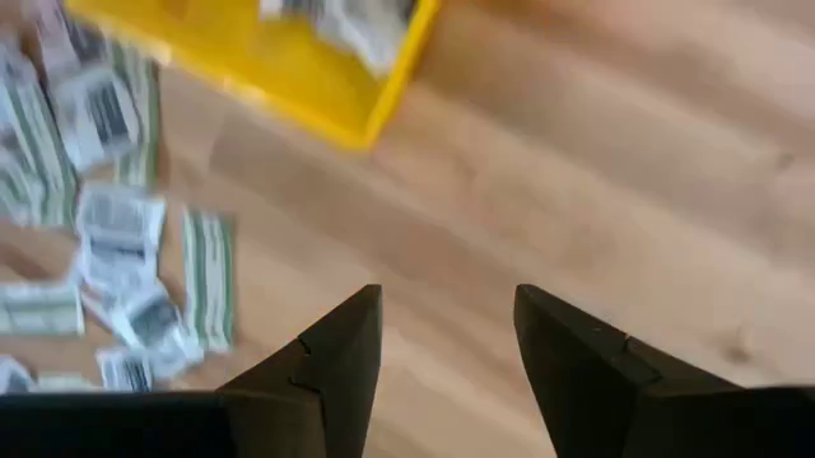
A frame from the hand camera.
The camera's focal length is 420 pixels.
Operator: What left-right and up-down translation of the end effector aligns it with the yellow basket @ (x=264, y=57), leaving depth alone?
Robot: Left by 89 mm / up by 64 mm
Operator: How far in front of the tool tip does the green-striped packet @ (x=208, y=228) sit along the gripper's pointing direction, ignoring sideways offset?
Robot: 126 mm
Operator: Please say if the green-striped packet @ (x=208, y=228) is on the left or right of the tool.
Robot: Left
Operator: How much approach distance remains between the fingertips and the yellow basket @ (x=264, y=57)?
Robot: 137 mm
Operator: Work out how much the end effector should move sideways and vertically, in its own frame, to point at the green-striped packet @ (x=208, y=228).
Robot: Left by 129 mm / down by 27 mm
